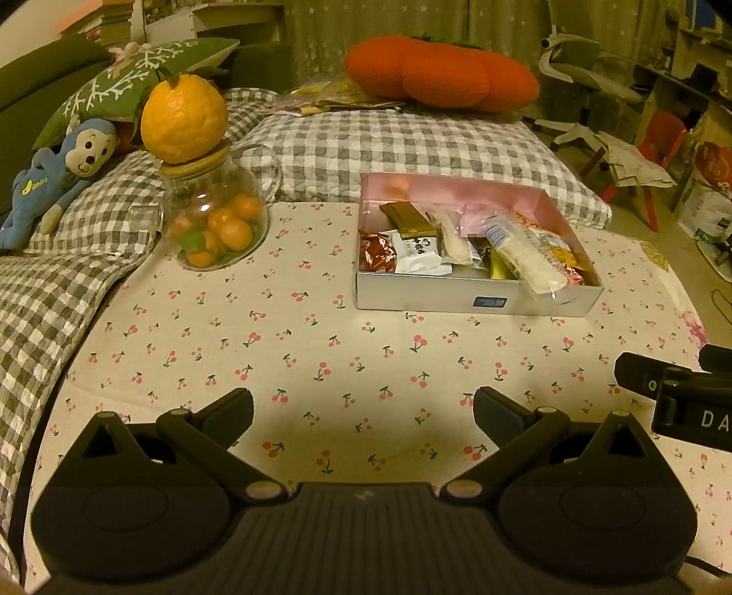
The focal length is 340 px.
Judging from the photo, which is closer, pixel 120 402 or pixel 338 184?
pixel 120 402

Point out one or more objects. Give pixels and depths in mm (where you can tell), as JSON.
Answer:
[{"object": "shallow silver box", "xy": [430, 300], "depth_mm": 306}, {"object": "blue monkey toy", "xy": [55, 174]}, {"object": "white packet", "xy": [419, 256], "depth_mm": 334}, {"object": "red packet", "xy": [378, 254], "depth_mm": 316}]

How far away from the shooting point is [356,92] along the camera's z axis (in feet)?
1.699

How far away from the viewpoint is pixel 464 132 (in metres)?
0.451

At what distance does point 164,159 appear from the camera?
0.281 m

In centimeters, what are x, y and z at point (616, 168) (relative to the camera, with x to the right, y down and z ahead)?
(94.7, -53.0, 91.9)

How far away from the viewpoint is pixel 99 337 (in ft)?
0.931

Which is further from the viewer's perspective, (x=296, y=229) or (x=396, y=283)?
(x=296, y=229)

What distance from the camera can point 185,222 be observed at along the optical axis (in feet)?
1.077

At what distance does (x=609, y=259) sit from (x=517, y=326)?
8.79 inches

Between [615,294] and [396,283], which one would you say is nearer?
[396,283]

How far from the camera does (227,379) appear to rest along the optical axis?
0.904 feet

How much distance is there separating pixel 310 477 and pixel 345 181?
360 mm

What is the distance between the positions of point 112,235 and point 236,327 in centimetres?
25.2

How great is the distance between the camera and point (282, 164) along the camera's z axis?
41.9 cm

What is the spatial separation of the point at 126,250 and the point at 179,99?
215 millimetres

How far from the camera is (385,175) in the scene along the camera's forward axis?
16.29 inches

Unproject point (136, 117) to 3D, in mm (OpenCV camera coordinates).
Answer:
(-246, -211, 264)
